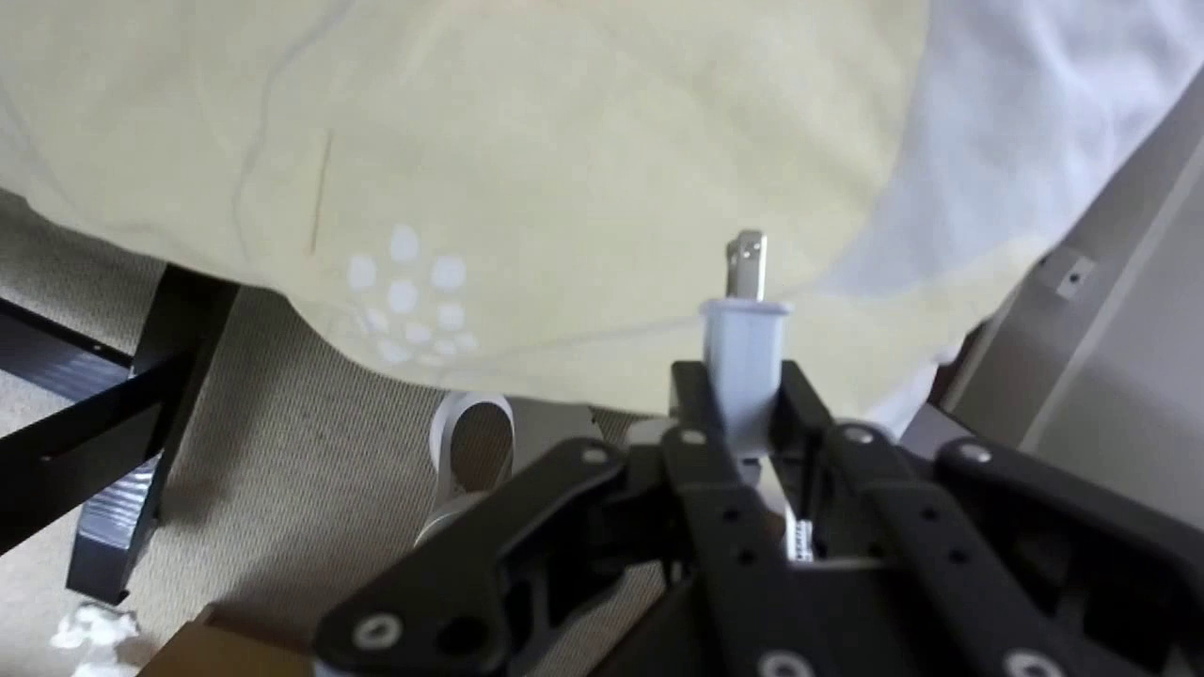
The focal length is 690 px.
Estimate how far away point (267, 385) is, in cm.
102.8
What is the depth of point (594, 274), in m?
0.26
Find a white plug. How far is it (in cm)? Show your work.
Location: (743, 352)
Opposite edges: (704, 351), (781, 361)
Apparent size = √((781 − 704)² + (361 − 351)²) = 78 px
Physical size ≈ 1.7 cm
Depth = focal length × physical size / apparent size = 690 × 1.7 / 78 = 15.0 cm
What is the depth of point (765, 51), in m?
0.24
